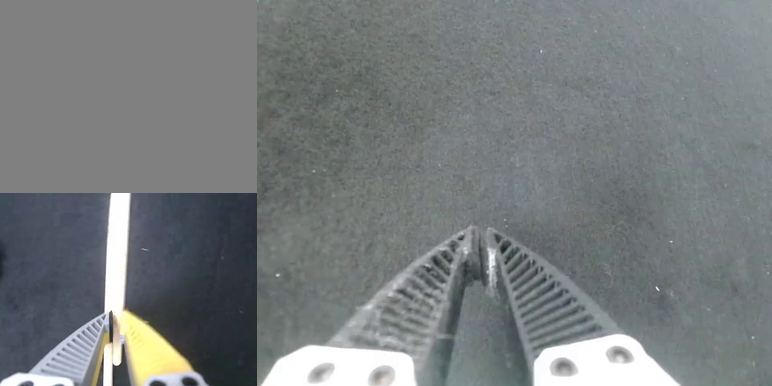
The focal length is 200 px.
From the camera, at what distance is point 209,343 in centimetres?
13.2

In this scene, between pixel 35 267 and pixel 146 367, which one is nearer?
pixel 146 367

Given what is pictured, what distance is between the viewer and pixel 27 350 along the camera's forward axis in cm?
13.3

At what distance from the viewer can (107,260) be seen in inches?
5.09

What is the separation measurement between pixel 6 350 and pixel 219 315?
0.473 ft

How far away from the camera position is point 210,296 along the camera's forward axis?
130 mm

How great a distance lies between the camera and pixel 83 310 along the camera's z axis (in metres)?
0.132

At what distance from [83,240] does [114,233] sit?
0.067 ft

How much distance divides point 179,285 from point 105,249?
53 mm

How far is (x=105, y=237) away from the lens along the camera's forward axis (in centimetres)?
12.7

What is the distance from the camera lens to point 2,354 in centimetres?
13.4

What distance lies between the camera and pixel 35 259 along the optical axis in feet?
0.419

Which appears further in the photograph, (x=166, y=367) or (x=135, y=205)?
(x=135, y=205)

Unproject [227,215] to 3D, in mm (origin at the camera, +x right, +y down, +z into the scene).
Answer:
(61, -46, 125)

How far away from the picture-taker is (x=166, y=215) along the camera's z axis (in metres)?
0.125

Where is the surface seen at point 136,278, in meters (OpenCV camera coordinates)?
(0.005, -0.007, 0.130)

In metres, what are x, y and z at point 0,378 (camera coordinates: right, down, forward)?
(-0.089, 0.061, 0.135)

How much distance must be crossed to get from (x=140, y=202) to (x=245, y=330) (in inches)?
4.19

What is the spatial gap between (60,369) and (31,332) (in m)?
0.061

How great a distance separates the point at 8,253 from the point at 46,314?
0.047 m
